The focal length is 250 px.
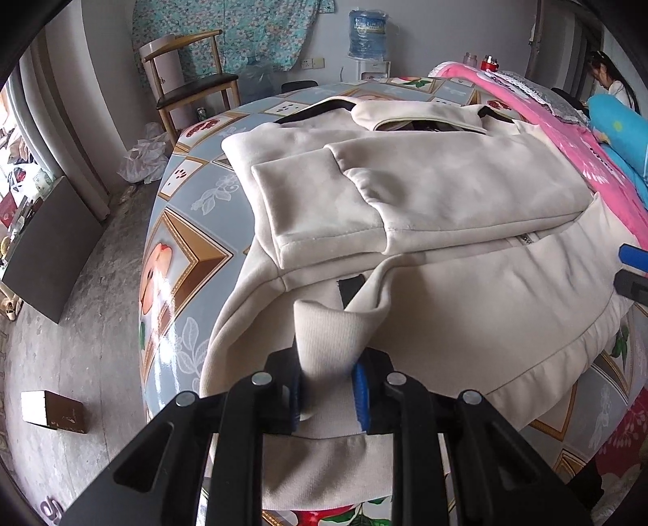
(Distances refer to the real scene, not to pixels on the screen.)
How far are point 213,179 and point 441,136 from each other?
261 mm

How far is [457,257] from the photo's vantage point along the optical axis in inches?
5.81

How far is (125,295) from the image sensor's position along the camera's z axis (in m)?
0.71

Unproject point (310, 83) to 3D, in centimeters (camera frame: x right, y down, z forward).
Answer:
(-9.2, -124.3, 128.5)

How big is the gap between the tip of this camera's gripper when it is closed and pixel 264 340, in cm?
3.3

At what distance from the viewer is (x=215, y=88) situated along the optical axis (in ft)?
2.69

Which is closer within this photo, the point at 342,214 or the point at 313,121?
the point at 342,214

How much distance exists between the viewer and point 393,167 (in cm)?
21.0

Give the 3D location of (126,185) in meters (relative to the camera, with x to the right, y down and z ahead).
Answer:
(-1.188, -0.523, 1.081)

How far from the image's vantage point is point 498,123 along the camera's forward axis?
293mm

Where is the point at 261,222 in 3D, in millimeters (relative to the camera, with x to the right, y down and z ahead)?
(-44, -35, 168)

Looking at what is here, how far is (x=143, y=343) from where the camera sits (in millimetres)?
160

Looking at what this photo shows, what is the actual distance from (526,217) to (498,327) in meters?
0.11

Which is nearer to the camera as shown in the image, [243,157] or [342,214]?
[342,214]

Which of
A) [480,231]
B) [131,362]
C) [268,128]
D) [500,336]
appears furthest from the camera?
[131,362]

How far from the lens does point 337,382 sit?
0.09m

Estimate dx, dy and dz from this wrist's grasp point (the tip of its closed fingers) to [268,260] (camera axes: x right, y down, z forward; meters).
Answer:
(-0.033, -0.042, 0.016)

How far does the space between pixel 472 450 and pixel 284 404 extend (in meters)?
0.06

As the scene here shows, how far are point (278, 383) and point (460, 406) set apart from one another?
0.06 metres

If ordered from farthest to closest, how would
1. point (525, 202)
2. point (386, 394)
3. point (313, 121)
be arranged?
point (313, 121) > point (525, 202) > point (386, 394)

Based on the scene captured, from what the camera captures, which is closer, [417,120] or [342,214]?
[342,214]

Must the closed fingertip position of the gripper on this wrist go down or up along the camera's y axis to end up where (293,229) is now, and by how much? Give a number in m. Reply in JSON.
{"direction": "up", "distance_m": 0.062}

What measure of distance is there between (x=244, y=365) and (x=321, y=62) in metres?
1.99

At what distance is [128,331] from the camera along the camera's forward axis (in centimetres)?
63.6

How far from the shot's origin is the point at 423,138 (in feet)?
0.76

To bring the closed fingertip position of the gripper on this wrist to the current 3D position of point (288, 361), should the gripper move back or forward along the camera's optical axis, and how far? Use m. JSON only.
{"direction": "back", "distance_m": 0.038}

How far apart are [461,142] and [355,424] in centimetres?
30.4
